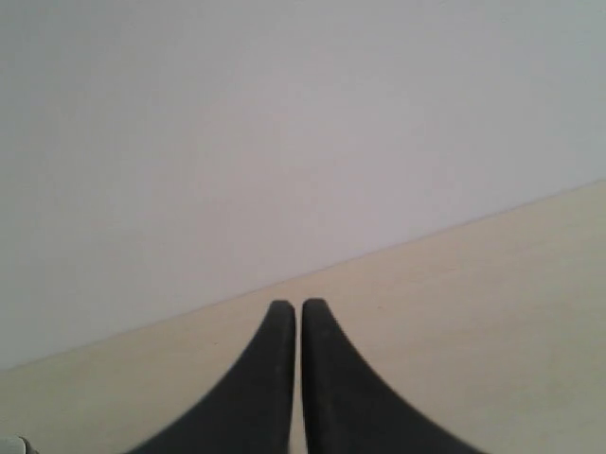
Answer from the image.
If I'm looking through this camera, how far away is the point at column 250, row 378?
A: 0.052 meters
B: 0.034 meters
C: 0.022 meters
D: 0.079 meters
D
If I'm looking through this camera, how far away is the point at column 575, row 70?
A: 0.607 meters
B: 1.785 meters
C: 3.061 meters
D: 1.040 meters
A
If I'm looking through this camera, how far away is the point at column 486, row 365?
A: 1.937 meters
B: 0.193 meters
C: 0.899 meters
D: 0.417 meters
D
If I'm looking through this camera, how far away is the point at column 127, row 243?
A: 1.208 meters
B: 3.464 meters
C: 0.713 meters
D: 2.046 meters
C
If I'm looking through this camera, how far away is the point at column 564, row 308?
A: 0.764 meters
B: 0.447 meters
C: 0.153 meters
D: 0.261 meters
B
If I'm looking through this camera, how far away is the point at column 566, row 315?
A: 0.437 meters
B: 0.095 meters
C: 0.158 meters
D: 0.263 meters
A
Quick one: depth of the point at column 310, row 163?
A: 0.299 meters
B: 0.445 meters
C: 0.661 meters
C
